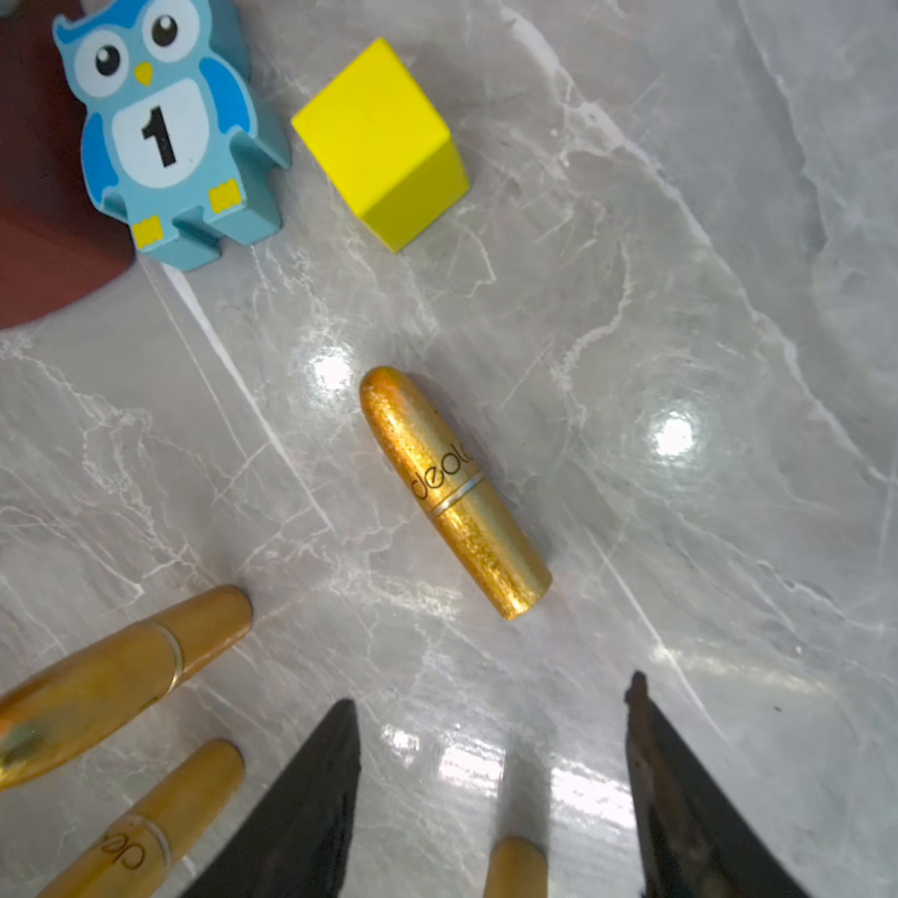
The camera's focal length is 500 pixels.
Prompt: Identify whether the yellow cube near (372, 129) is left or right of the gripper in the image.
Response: left

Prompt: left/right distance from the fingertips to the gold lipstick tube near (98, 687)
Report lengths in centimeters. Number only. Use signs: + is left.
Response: +8.7

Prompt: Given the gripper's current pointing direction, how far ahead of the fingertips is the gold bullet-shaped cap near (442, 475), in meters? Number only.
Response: 0.054

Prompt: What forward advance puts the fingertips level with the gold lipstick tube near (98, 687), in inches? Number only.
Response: 0.5

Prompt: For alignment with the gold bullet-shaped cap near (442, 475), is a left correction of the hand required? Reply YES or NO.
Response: YES.

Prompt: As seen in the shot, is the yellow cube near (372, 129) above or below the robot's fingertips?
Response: Above.

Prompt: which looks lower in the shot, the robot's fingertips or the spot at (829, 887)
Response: The spot at (829, 887).

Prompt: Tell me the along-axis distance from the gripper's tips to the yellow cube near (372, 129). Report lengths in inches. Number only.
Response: 3.1

